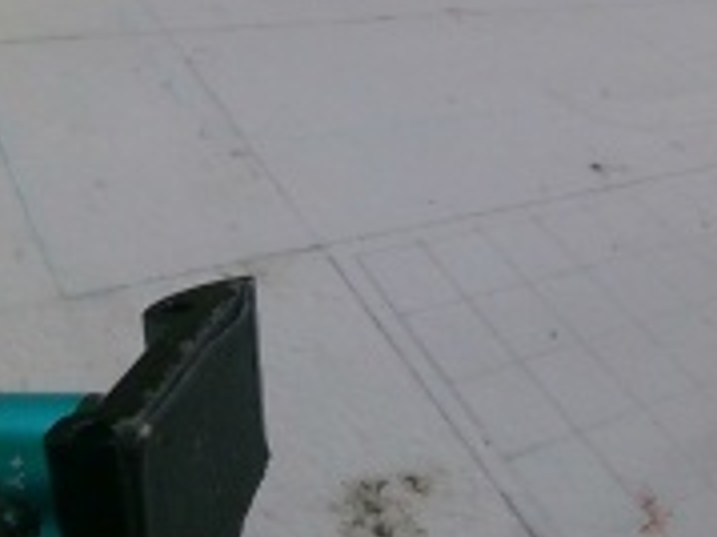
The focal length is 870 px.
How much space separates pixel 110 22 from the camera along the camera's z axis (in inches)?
12.37

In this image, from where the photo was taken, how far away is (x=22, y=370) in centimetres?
18.5

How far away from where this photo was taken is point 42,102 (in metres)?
0.267

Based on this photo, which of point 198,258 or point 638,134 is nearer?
point 198,258

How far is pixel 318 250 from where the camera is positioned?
22.9cm

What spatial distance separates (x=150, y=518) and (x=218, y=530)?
17mm

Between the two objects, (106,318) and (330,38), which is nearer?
(106,318)

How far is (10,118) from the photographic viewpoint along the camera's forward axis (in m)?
0.258

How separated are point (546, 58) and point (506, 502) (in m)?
0.221

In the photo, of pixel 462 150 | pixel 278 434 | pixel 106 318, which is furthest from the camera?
pixel 462 150

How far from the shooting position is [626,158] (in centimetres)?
29.0

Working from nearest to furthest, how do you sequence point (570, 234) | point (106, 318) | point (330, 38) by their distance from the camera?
point (106, 318) < point (570, 234) < point (330, 38)

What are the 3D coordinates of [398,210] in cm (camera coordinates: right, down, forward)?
(1.2, -1.6, 24.8)

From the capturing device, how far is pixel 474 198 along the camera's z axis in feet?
0.847

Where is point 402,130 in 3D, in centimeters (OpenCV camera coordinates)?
(1.5, -4.5, 28.3)

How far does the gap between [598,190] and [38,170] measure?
0.535 feet

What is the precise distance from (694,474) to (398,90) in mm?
172

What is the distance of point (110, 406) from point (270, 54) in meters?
0.254

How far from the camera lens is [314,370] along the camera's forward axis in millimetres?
195

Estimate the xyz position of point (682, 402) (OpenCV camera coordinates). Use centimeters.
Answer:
(7.8, 3.2, 20.1)

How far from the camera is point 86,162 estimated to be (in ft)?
0.808

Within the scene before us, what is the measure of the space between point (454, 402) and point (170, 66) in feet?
0.534

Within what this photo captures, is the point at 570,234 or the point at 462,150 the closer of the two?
the point at 570,234
